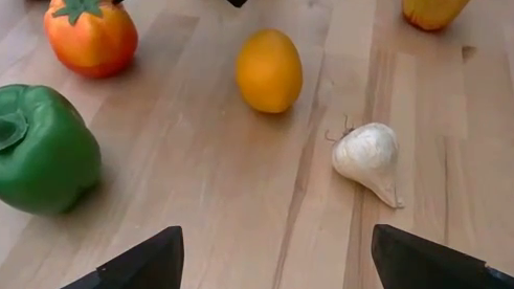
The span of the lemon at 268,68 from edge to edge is 2.1 in.
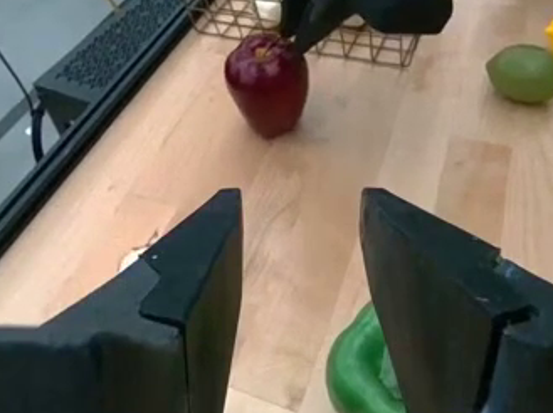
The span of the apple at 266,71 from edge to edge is 2.6 in.
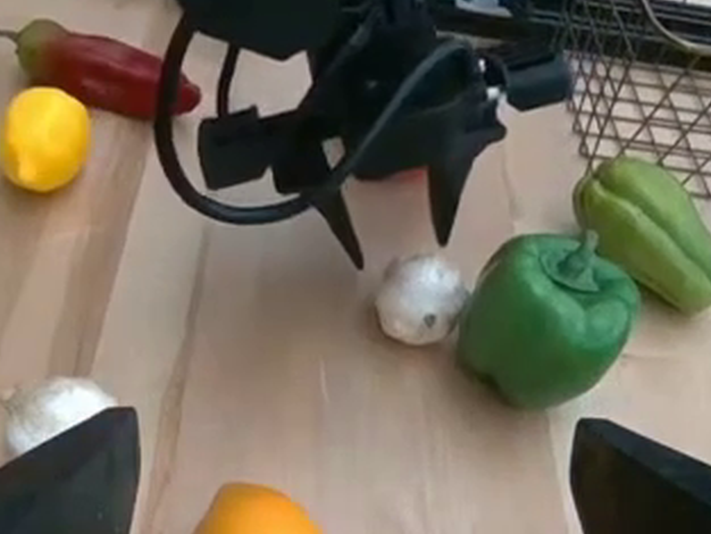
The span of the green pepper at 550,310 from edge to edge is 2.9 in.
